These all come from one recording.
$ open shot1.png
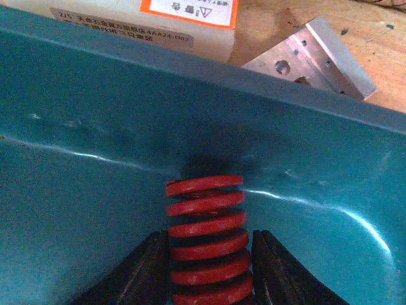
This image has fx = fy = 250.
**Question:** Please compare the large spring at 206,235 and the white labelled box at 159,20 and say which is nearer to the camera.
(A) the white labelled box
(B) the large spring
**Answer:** B

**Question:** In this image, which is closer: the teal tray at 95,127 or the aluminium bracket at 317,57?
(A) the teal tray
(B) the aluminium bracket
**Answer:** A

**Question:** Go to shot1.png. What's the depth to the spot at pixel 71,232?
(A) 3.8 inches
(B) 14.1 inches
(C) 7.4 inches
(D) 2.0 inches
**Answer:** A

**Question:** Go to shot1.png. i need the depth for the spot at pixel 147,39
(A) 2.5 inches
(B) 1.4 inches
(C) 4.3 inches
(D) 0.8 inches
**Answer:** C

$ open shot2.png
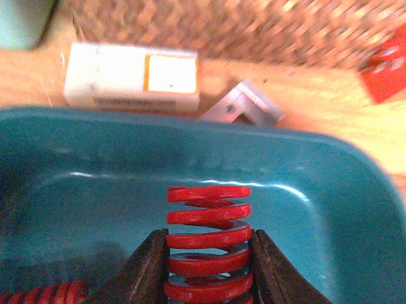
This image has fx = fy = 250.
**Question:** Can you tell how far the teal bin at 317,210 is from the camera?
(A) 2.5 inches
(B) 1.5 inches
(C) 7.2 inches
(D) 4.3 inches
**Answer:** C

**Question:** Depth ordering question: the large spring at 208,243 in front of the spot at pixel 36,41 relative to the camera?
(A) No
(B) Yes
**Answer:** B

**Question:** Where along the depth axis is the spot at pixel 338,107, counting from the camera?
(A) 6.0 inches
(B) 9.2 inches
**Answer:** B

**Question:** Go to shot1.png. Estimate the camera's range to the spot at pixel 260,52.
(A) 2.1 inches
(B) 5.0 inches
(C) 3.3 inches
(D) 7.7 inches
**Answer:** B

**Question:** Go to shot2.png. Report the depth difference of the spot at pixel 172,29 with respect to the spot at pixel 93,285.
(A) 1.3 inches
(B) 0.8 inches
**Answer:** A

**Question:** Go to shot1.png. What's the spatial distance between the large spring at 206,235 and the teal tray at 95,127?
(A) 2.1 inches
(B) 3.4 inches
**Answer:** A

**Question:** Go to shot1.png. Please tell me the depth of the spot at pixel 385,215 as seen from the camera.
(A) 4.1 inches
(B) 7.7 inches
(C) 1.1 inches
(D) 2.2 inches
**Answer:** A

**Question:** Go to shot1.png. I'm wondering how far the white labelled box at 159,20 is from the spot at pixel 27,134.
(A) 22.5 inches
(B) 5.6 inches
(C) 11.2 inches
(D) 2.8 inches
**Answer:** D

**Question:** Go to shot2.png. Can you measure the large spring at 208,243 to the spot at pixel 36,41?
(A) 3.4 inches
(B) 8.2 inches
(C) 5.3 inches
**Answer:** B

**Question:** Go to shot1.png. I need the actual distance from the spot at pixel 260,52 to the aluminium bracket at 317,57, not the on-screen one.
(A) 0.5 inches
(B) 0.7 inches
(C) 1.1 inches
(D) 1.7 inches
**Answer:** C

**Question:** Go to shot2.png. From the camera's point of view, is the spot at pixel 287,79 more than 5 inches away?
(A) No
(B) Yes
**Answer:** B

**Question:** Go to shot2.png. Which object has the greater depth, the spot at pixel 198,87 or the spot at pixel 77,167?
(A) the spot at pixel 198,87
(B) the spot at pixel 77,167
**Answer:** A

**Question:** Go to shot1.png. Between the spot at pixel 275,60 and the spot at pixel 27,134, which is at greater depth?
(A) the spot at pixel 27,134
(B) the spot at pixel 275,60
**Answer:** B

